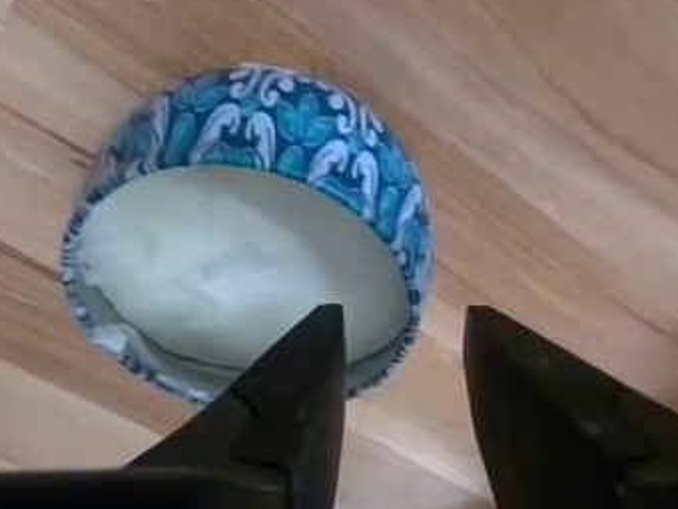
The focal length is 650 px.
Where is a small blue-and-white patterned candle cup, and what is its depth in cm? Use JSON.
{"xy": [250, 218], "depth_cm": 11.1}
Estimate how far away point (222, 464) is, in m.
0.058
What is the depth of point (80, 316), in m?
0.116
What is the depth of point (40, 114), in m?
0.138
